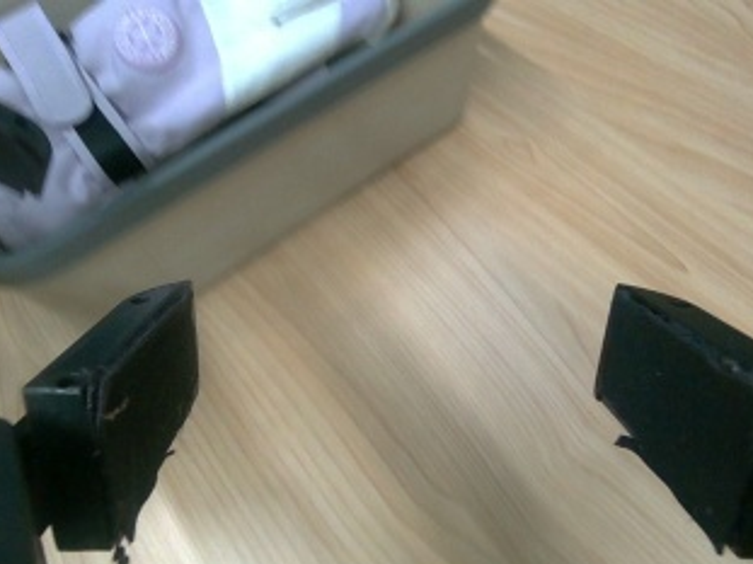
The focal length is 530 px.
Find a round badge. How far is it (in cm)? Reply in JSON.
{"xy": [144, 30], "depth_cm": 24.6}
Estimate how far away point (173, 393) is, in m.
0.082
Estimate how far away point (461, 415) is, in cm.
22.7
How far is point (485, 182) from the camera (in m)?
0.282
